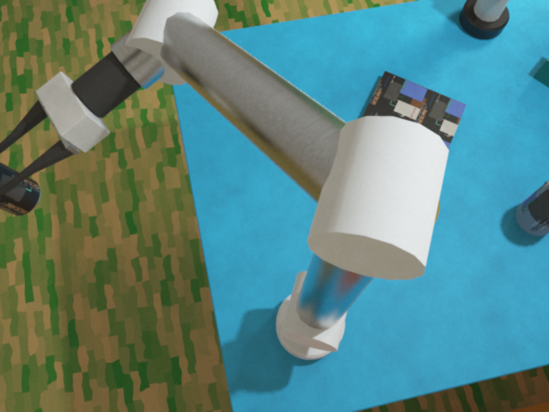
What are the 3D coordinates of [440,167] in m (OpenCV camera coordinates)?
(0.120, -0.028, 0.399)

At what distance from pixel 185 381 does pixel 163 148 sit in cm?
73.7

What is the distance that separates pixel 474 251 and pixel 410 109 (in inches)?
11.77

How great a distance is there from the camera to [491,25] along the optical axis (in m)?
1.145

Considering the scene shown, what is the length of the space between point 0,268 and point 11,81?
0.662 m

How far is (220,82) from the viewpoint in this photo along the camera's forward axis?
0.531 metres

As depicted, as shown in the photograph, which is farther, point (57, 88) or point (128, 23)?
point (128, 23)

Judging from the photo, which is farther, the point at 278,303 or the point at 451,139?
the point at 451,139

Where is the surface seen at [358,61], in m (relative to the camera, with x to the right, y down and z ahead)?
(0.174, -0.299, 1.143)

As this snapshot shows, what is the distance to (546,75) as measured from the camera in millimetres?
1117

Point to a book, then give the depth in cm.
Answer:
(416, 106), 108.3 cm

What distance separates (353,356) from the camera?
0.922 metres

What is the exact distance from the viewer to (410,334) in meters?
0.939

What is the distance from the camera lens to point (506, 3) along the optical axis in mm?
1107

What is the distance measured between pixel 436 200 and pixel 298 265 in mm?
599

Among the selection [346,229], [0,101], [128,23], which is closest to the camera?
[346,229]

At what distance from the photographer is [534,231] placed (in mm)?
993

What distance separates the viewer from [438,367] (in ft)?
3.022
